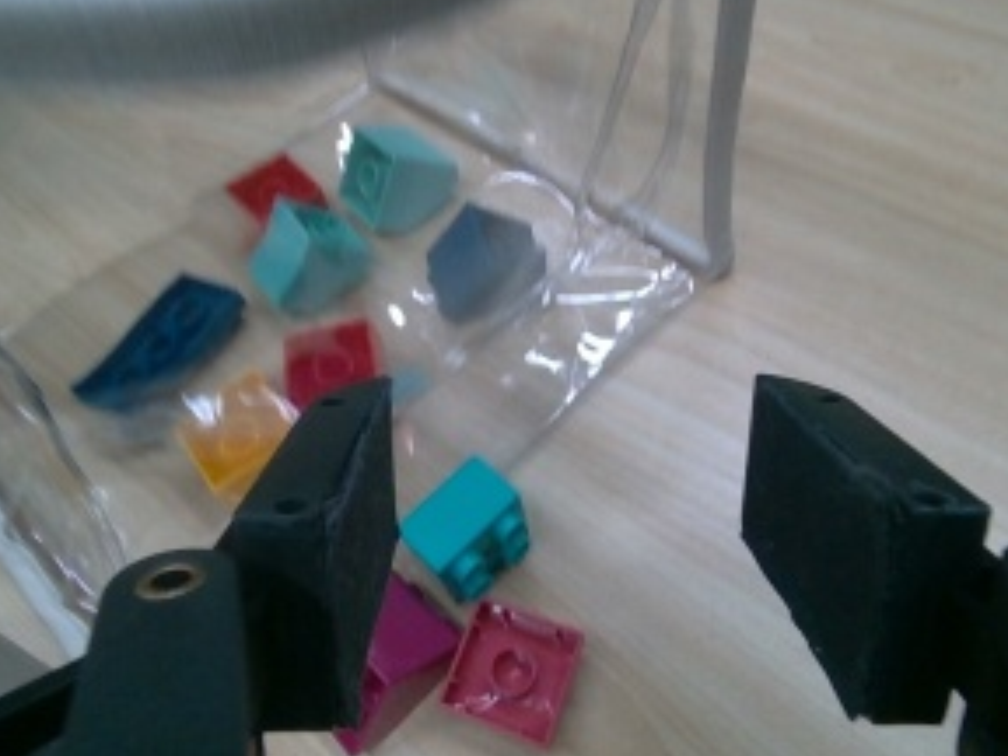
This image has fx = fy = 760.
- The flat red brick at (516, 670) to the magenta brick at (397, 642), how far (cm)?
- Around 3.4 centimeters.
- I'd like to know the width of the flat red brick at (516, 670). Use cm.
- Something like 3.3 centimeters.
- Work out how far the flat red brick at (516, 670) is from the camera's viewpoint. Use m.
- Looks like 0.210 meters.
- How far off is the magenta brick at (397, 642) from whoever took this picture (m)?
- It's 0.206 meters away.
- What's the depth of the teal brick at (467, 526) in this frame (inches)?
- Maybe 8.2 inches.
